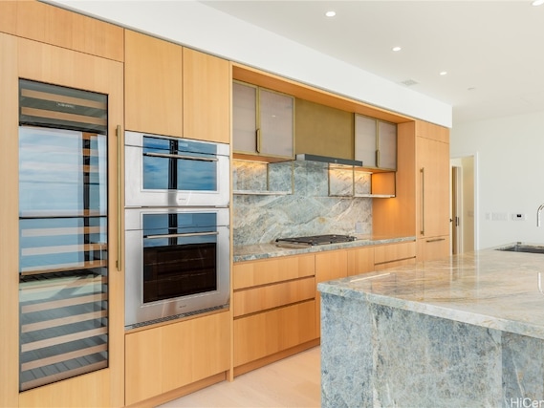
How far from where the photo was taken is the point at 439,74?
13.4ft

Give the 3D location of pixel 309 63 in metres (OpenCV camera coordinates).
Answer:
(0.33, -1.26, 3.46)

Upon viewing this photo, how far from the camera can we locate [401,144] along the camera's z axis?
4.86m

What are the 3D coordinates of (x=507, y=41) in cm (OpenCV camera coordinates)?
(201, -139, 326)

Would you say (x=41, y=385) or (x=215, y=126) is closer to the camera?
(x=41, y=385)

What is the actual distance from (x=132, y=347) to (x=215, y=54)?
202 centimetres

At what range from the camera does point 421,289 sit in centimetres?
167

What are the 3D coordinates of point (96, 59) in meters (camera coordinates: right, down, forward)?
(-1.00, -0.82, 2.23)

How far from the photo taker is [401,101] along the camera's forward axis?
14.7 feet

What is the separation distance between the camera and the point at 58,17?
2.11 m

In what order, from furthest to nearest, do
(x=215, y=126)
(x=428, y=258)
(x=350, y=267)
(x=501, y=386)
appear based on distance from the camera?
(x=428, y=258) → (x=350, y=267) → (x=215, y=126) → (x=501, y=386)

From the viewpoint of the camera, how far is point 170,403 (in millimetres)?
2557

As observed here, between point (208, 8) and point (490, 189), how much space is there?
17.8 ft

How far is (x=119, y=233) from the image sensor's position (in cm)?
229

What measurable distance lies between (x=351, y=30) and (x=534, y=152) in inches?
169

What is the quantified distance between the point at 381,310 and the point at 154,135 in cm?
170

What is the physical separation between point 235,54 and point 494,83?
128 inches

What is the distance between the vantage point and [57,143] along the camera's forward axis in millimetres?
2110

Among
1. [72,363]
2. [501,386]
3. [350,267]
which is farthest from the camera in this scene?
[350,267]

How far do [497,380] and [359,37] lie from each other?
9.02 ft

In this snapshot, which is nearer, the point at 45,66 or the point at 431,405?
the point at 431,405

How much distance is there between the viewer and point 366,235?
15.6 ft

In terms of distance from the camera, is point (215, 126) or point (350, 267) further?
point (350, 267)
